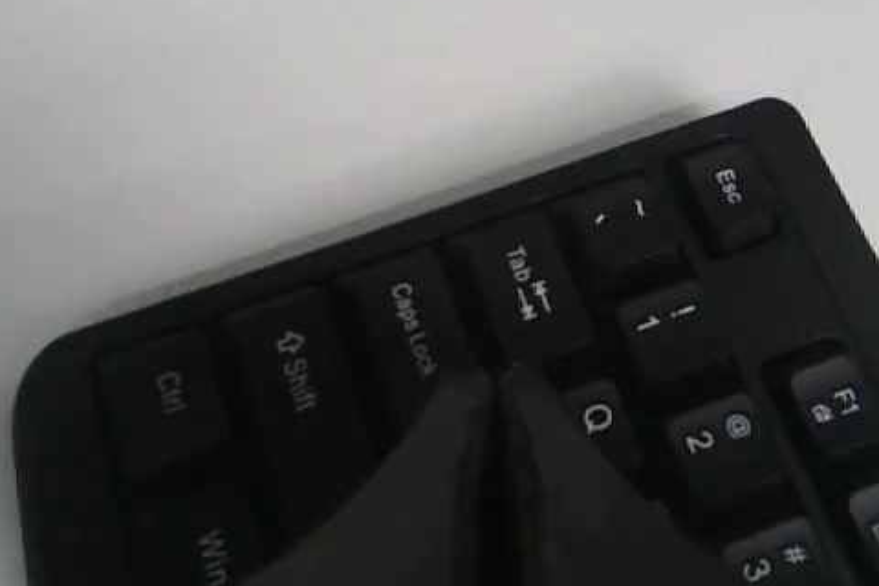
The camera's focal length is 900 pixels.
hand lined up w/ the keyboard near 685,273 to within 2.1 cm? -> No.
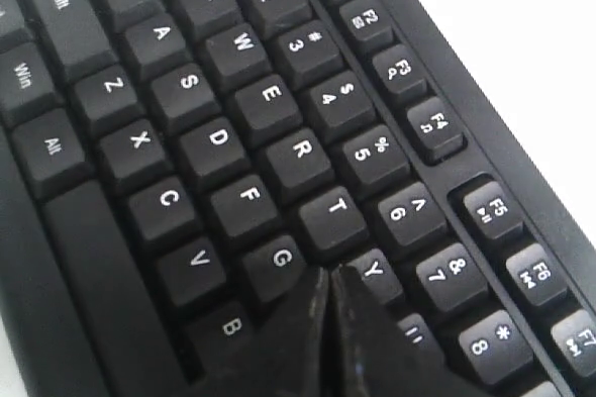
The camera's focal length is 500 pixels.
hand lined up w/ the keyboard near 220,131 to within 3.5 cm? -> No.
